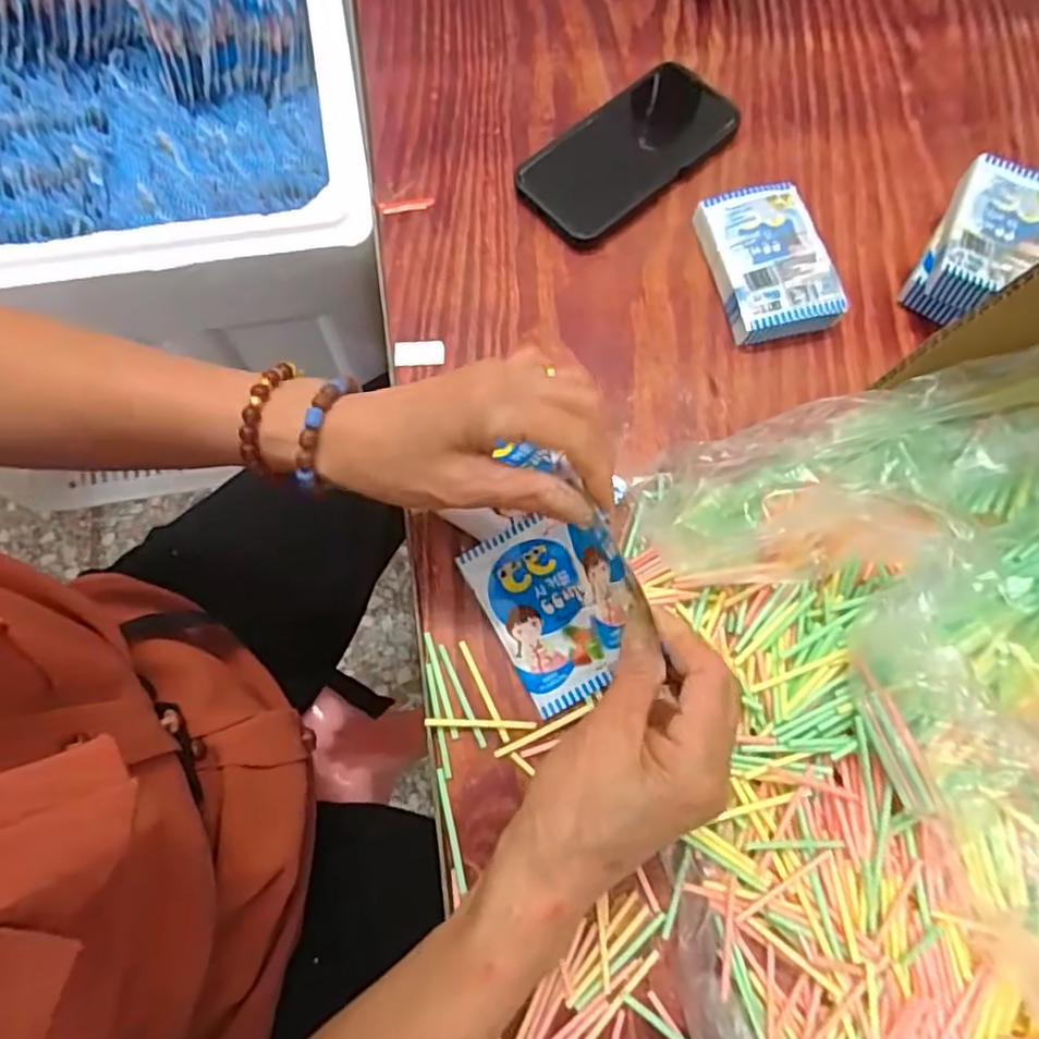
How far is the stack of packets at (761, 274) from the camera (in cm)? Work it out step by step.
Endpoints: (742, 189), (795, 336)
Actual span ~ 10.7 cm
Apparent span = sqrt((795 - 742)**2 + (336 - 189)**2) = 156 px
Focal length ~ 690 px
Depth = focal length * actual span / apparent span = 690 * 10.7 / 156 = 47.3 cm
